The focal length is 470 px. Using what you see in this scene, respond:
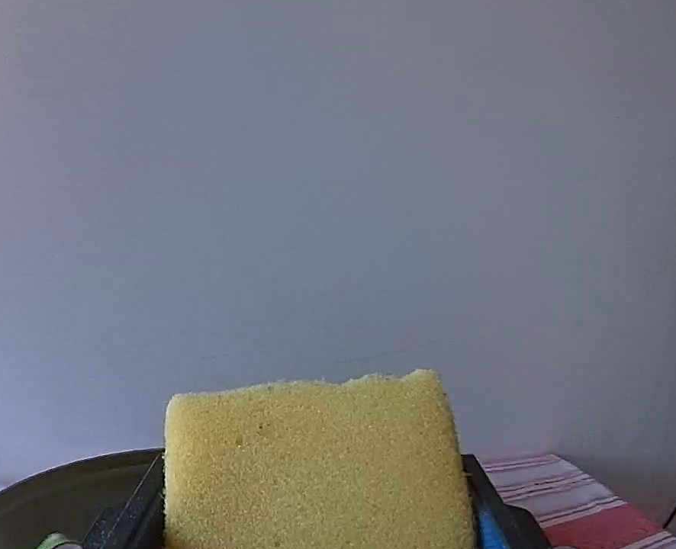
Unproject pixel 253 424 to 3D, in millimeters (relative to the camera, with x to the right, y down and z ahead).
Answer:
(-19, 33, 100)

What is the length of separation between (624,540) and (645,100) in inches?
16.94

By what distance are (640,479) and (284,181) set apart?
0.566 m

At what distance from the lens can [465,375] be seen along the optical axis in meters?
0.385

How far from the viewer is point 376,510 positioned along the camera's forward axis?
0.087 m

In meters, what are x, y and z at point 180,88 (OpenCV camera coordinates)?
(-0.110, -0.137, 0.309)

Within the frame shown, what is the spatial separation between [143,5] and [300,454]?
343 mm

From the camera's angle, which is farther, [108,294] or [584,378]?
[584,378]

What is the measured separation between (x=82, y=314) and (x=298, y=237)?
16.8 centimetres

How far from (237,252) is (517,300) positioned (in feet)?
0.778

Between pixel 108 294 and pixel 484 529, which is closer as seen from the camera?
pixel 484 529

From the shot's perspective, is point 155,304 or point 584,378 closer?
point 155,304

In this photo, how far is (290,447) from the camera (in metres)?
0.097

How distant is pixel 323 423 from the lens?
0.101 m

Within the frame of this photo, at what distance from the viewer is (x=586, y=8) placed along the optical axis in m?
0.382

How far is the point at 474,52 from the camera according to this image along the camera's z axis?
14.01 inches

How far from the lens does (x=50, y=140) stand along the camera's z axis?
0.289 metres

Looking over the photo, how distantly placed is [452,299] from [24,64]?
1.275 feet

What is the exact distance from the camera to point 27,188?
0.945 feet

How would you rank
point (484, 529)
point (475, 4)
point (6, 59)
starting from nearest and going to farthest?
point (484, 529) < point (6, 59) < point (475, 4)

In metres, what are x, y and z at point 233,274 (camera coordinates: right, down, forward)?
(-0.075, 0.000, 0.332)

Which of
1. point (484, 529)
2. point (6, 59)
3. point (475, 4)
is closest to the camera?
point (484, 529)

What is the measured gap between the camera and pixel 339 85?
0.335m
